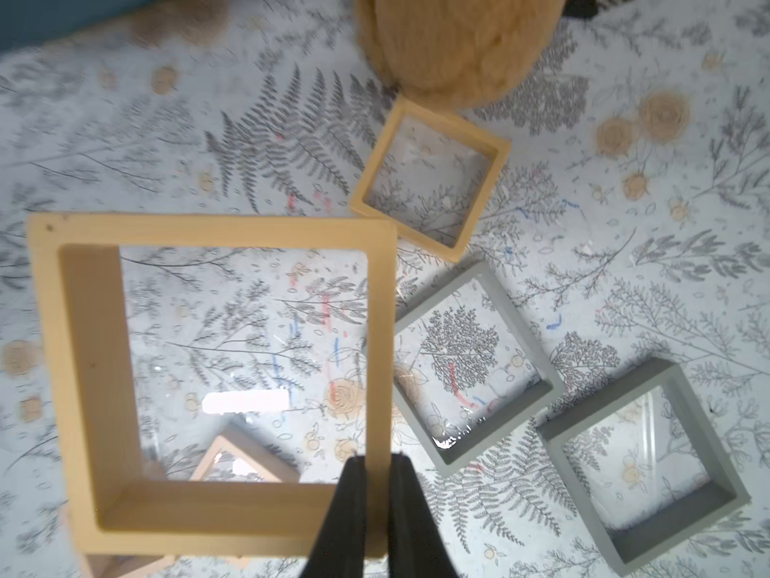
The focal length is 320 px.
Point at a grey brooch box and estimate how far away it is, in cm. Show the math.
Position in the image: (630, 548)
Endpoints: (574, 502), (711, 426)
Apparent size = sqrt((711 - 574)^2 + (502 - 426)^2) = 157 px
Actual size ≈ 11.4 cm
Depth = focal length * actual size / apparent size = 320 * 11.4 / 157 = 23.2 cm
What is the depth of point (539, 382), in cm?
25.2
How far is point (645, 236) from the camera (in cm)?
25.3
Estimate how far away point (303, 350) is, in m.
0.260
